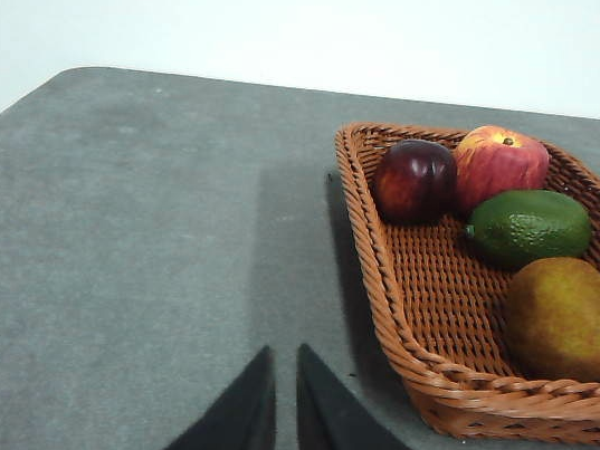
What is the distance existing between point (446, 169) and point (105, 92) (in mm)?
437

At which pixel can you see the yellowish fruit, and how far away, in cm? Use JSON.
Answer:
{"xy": [569, 319], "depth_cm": 25.6}

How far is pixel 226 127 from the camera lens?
22.13 inches

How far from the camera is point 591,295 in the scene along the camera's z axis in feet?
0.866

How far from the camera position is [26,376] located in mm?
247

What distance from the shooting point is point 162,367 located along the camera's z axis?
0.262m

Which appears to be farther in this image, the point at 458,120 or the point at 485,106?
the point at 485,106

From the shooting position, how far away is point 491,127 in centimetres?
40.7

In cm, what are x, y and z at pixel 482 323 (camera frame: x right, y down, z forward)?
(11.1, 6.0, 31.2)

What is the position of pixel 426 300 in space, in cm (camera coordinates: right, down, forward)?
(8.0, 4.8, 32.3)

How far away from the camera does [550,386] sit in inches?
7.98

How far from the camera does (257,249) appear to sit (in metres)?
0.365

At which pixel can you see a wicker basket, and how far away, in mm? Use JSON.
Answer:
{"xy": [390, 327], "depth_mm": 221}

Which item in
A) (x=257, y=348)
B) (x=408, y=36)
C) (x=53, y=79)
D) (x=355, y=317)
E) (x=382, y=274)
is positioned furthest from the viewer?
(x=408, y=36)

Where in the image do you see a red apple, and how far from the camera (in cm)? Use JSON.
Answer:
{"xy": [502, 163], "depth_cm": 37.6}

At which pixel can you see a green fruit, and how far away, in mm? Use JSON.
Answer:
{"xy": [530, 225], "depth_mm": 335}

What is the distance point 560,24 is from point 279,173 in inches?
18.30

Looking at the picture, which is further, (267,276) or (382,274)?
(267,276)

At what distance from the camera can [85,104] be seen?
0.578 m

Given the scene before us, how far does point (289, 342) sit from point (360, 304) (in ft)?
0.194

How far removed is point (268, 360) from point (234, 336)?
0.183 m

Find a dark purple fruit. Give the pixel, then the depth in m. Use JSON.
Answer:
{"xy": [415, 178], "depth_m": 0.373}
